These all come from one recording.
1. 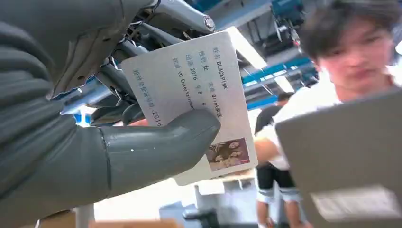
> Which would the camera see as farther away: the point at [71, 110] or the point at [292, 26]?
My answer is the point at [71, 110].
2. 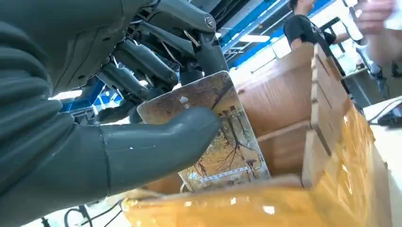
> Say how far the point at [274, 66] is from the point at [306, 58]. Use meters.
It comes to 0.03 metres.
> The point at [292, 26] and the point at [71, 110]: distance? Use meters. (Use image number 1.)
Roughly 3.43 metres.
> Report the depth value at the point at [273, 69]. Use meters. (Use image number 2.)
Its depth is about 0.23 metres.
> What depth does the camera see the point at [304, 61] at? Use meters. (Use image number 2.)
I'd estimate 0.21 metres.
